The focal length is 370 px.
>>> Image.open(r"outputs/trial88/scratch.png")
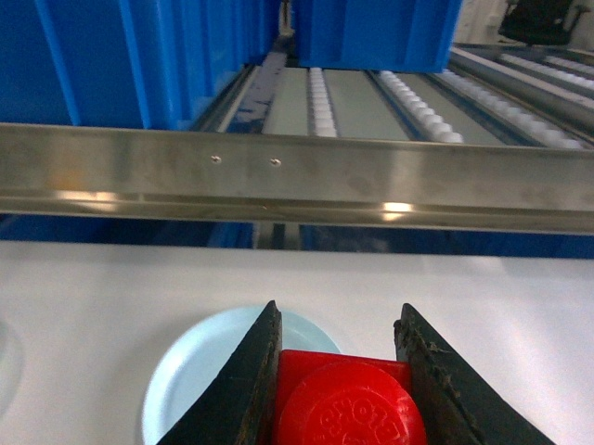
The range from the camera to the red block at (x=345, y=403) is 3 inches.
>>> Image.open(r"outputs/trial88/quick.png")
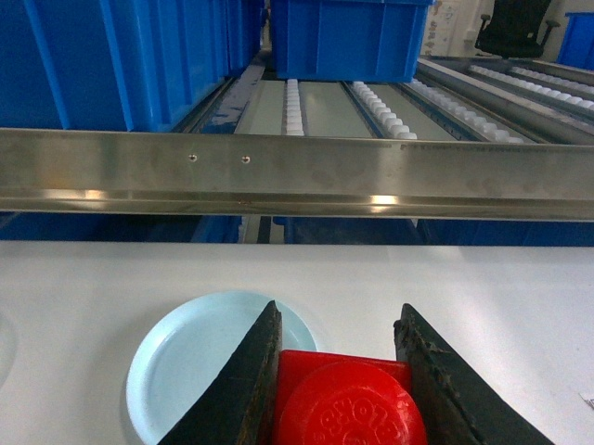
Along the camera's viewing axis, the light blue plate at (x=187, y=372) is 14 inches out.
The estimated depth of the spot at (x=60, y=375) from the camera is 14 inches.
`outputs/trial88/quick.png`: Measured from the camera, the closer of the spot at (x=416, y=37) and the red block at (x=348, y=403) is the red block at (x=348, y=403).
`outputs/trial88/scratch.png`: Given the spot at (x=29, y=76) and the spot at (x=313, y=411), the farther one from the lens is the spot at (x=29, y=76).
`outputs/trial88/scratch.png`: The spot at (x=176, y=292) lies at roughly 17 inches from the camera.
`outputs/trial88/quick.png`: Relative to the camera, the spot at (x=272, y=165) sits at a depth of 16 inches.
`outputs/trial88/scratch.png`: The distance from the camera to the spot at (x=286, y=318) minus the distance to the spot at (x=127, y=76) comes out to 3 inches.
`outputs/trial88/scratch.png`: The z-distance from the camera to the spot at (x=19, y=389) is 13 inches.
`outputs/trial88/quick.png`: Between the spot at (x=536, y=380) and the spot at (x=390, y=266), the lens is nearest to the spot at (x=536, y=380).
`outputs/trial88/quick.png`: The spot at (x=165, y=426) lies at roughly 13 inches from the camera.
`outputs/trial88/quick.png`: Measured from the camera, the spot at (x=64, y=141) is 15 inches away.
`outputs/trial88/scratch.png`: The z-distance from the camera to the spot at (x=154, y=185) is 14 inches.
